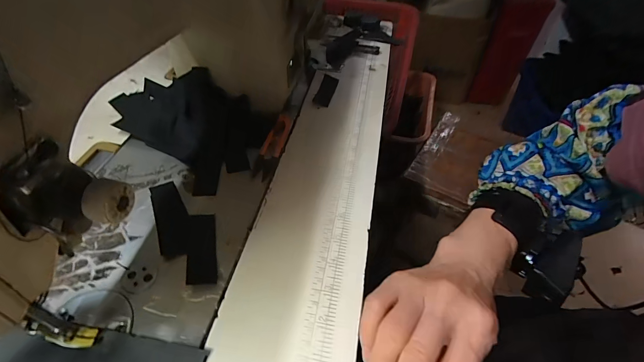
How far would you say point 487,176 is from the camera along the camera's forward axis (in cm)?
34.0

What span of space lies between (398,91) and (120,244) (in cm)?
78.9

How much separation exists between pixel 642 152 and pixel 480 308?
0.185 meters

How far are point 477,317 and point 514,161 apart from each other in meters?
0.191

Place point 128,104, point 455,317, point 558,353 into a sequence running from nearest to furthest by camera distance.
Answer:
point 455,317, point 558,353, point 128,104

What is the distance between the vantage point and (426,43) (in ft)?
4.092

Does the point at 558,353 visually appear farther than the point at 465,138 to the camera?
No

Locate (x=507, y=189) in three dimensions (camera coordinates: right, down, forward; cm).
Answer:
(17.4, 0.8, 29.7)

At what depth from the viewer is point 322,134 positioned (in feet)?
1.526

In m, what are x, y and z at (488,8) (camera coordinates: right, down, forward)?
(0.747, -0.778, 1.421)

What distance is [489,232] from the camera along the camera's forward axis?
10.93 inches

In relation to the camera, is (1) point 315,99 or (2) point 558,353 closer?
(2) point 558,353

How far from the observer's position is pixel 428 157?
0.733 metres

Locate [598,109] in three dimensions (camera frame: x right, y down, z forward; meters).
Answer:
(0.250, -0.064, 0.286)

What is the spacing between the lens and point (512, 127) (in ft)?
4.917

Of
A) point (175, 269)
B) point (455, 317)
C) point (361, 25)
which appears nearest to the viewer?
point (455, 317)

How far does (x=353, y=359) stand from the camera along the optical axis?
8.94 inches

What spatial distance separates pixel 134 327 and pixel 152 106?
27.5 centimetres

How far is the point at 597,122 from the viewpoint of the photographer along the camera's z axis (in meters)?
0.280

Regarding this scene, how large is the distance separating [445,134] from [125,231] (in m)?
0.732

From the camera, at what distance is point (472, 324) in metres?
0.190

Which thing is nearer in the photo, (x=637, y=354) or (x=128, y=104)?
(x=637, y=354)

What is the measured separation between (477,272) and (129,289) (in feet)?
0.909
